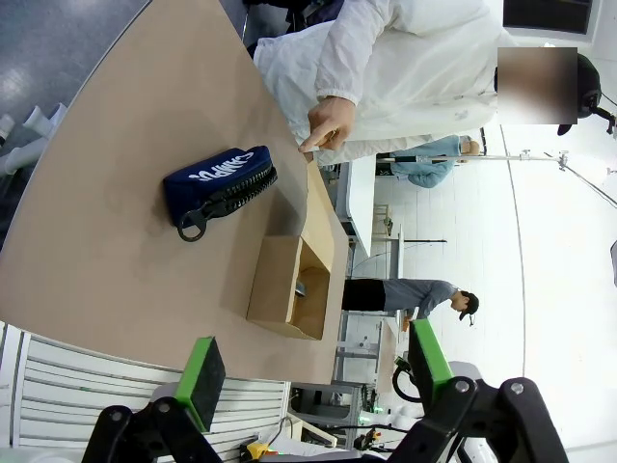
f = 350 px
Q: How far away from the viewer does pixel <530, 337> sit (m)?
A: About 3.618 m.
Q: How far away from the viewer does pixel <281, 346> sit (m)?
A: About 0.828 m.
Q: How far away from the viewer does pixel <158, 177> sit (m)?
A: About 0.442 m.
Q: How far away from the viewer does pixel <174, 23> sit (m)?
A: About 0.433 m.
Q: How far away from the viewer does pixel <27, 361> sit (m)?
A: About 0.346 m.
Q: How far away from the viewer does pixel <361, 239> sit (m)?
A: About 1.678 m.
